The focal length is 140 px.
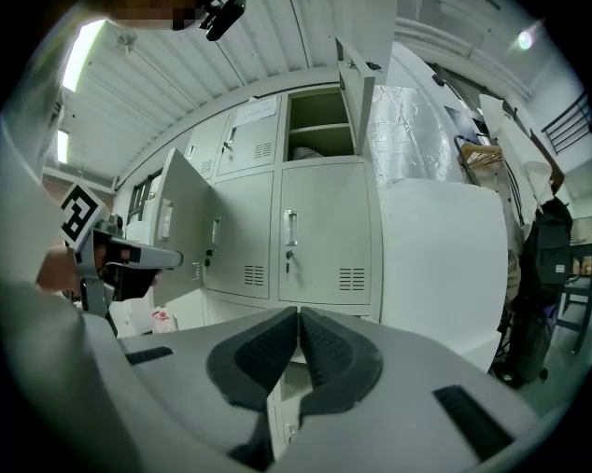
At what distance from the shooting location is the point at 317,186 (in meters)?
0.41

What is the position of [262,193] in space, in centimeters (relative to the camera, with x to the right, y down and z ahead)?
(-11.1, -14.3, 45.4)

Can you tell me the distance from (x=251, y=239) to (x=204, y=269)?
239 mm

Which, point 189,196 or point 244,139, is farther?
point 244,139

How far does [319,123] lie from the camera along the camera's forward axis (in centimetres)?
64.7

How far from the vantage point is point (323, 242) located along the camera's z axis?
15.26 inches

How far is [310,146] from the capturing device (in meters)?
0.58

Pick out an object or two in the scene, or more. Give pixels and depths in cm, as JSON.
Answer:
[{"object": "swung-out door", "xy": [185, 227], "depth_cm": 38.1}]

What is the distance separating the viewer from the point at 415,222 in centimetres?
28.4

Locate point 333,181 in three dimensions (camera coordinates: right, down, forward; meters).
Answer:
(0.113, -0.166, 0.400)

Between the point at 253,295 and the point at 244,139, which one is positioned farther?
the point at 244,139

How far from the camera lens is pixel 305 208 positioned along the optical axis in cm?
41.1

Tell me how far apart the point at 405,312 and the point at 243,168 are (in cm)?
68.6

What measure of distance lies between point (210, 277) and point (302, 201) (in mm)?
427

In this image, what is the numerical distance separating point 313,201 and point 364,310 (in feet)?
1.13

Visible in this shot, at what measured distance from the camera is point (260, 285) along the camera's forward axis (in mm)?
418

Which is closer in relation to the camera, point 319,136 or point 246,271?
point 246,271

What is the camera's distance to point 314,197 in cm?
40.9
